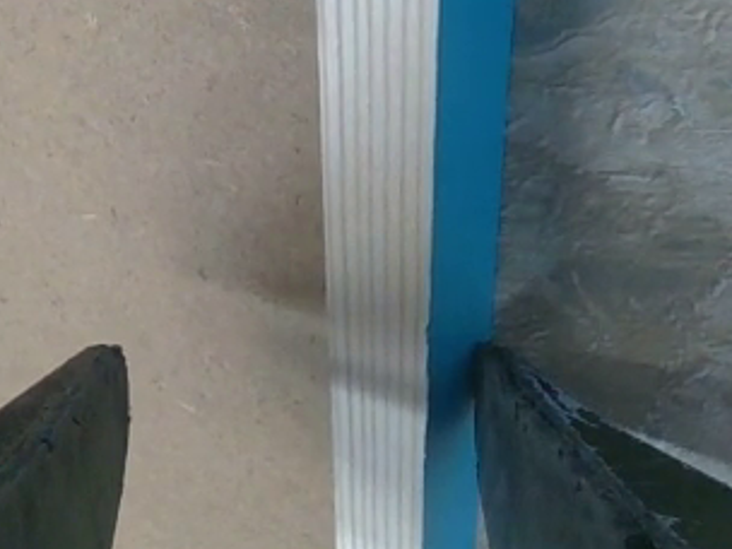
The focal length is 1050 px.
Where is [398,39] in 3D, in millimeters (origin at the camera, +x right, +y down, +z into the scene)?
(4, -27, 117)

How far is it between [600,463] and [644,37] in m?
0.048

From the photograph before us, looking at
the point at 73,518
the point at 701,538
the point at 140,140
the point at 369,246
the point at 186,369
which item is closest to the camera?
the point at 701,538

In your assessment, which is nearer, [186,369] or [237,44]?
[237,44]

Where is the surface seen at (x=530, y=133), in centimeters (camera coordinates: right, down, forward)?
(2.0, -1.8, 13.0)

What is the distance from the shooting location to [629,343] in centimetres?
14.1

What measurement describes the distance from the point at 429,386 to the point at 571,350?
2.0 cm

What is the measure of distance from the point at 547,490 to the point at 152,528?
14.2cm

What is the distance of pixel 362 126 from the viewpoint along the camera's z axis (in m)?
0.126

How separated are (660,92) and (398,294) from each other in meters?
0.042

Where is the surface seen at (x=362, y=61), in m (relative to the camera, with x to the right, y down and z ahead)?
(-0.001, -0.025, 0.121)

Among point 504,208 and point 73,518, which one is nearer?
point 73,518

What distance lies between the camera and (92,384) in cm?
12.5

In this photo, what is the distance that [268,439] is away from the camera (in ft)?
0.623

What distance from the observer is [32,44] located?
0.167 m

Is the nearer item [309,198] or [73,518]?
[73,518]

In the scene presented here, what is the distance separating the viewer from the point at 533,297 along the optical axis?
0.476 feet

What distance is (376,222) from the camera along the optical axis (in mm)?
133

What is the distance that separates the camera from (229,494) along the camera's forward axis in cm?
20.5

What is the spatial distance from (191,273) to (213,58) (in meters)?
0.042

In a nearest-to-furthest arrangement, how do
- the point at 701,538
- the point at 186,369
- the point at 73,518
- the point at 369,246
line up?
the point at 701,538
the point at 73,518
the point at 369,246
the point at 186,369

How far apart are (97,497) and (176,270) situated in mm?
57

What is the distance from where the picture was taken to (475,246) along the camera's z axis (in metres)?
0.138
